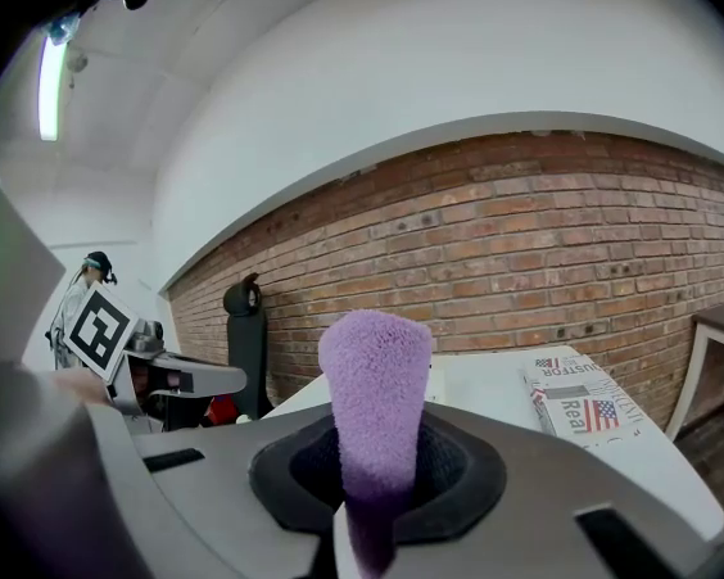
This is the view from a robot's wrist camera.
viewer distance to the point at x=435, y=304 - 597mm.
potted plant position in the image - Not in frame.
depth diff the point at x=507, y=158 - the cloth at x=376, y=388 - 391mm.
